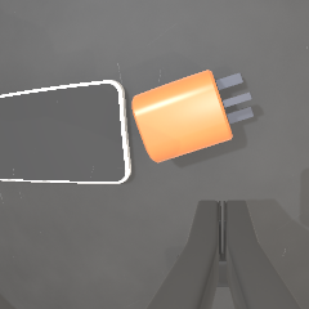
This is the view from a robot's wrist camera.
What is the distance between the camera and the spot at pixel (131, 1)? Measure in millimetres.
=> Looking through the camera, the spot at pixel (131, 1) is about 166 mm away.
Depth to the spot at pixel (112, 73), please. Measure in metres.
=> The camera is separated from the spot at pixel (112, 73) by 0.181 m.
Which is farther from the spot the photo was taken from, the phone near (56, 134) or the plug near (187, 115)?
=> Comparing the phone near (56, 134) with the plug near (187, 115), the object at greater depth is the phone.
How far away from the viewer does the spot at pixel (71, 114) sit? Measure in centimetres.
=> The range from the camera to the spot at pixel (71, 114) is 18.6 cm.
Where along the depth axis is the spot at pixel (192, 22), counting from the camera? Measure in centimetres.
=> The camera sees the spot at pixel (192, 22) at a depth of 16.1 cm.
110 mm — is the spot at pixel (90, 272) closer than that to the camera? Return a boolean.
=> False
